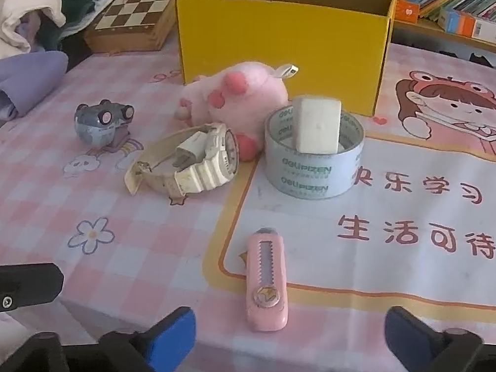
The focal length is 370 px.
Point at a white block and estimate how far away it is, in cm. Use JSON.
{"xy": [319, 124], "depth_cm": 25.3}
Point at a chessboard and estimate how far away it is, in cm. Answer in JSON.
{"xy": [150, 8], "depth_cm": 50.7}
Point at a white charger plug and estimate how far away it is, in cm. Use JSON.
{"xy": [192, 151], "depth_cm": 29.5}
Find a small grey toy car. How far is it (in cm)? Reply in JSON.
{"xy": [103, 124], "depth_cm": 30.3}
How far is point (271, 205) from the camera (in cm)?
29.3
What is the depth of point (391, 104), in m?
0.422
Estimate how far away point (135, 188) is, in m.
0.297
